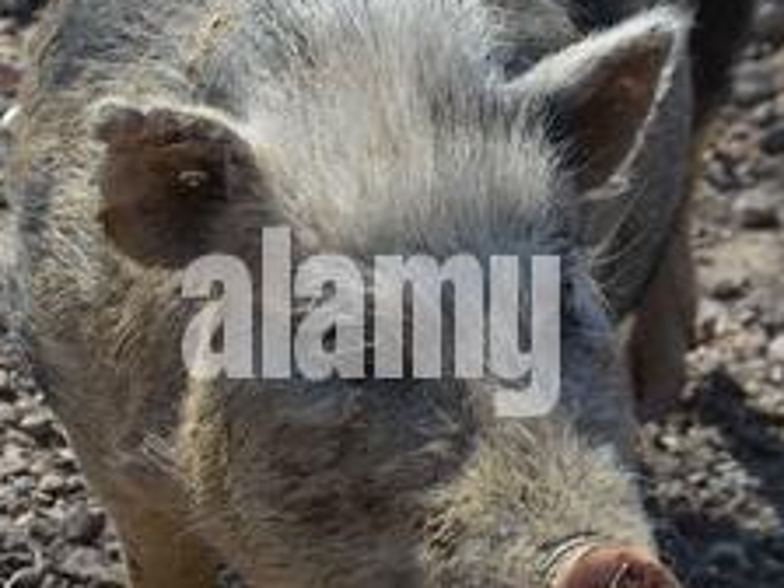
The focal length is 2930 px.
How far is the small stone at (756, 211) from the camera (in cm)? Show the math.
Endpoints: (732, 209), (780, 209)
True span ≈ 10.5 cm
Span in pixels = 780 - 732 = 48 px
Depth = focal length * true span / span in pixels = 2930 * 10.5 / 48 = 640.9 cm
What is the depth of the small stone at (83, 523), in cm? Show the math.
Endpoints: (60, 523), (106, 523)
True span ≈ 8.0 cm
Span in pixels = 106 - 60 = 46 px
Depth = focal length * true span / span in pixels = 2930 * 8.0 / 46 = 509.6 cm
